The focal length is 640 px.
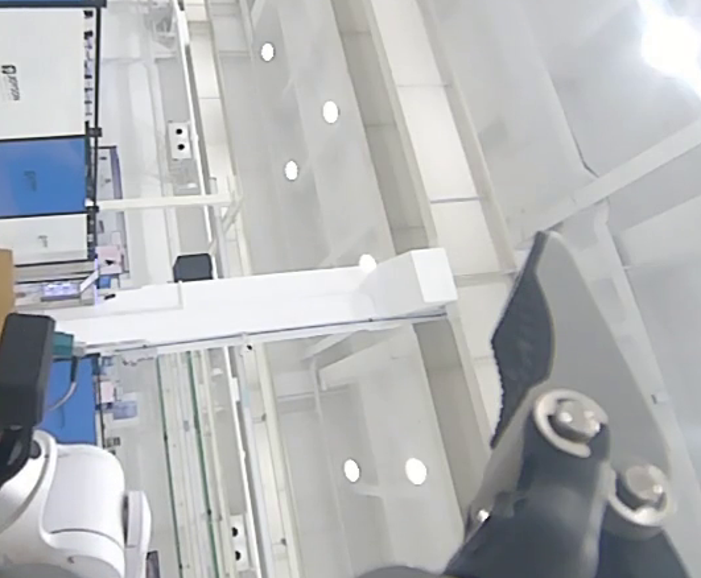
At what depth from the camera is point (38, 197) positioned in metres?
4.363

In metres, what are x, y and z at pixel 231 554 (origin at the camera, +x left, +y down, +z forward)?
(1.344, 3.013, 7.417)

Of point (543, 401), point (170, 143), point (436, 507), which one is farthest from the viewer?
point (170, 143)

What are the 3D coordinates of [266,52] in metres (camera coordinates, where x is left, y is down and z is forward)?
(1.038, -3.080, 7.907)

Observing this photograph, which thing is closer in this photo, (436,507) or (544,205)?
(544,205)

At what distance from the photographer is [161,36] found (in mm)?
7583

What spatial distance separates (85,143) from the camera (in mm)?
3829

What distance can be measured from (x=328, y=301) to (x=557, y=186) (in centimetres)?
210.9

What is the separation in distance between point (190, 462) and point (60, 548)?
7616 mm

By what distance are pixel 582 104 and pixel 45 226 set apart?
4.300m

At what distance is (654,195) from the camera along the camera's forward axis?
4731 millimetres

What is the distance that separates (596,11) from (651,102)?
79.5 cm

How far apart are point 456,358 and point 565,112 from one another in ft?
7.500

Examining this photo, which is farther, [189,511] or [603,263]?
[189,511]

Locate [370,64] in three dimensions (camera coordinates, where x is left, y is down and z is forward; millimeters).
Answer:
(-233, -2334, 6505)

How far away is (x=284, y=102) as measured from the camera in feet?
25.702

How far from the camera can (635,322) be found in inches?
193.85

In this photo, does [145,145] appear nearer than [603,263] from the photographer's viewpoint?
No

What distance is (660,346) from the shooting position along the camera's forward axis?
192.41 inches

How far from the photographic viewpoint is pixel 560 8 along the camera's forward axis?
4.979 meters

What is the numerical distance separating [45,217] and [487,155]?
12.522 ft

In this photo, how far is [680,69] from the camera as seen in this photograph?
4404 mm

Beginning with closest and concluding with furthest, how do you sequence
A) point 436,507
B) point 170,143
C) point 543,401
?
point 543,401 < point 436,507 < point 170,143
